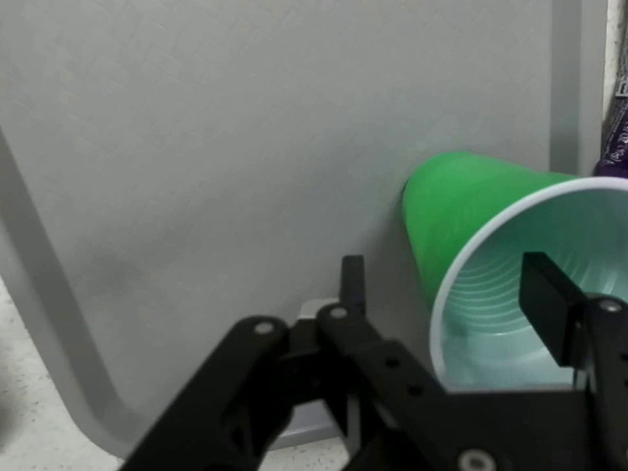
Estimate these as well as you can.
z offset the green cup at (458, 199) from the spot at pixel (434, 397): 0.087 meters
farther item, the spot at pixel (269, 325) vs the spot at pixel (360, 65): The spot at pixel (360, 65)
the spot at pixel (251, 348)-to-spot at pixel (356, 25) depth gap: 0.113 meters
distance camera to the spot at pixel (411, 316): 0.284 meters
lens-to-spot at pixel (131, 289) distance: 0.269 meters
estimated 3D distance, the green cup at (458, 199) to the spot at pixel (131, 289): 0.185 meters
the spot at pixel (411, 316) ↔ the spot at pixel (434, 397) distance: 0.207 meters
